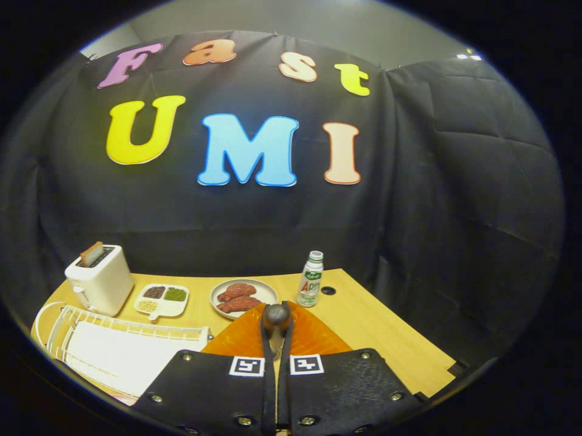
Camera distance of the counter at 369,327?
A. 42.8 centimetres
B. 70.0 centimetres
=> A
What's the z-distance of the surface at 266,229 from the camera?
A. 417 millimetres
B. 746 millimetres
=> B
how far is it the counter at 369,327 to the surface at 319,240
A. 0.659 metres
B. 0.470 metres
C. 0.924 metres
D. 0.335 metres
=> B
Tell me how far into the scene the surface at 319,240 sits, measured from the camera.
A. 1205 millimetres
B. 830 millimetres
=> B
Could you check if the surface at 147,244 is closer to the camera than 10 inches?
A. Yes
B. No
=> B
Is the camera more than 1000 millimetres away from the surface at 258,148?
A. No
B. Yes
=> A
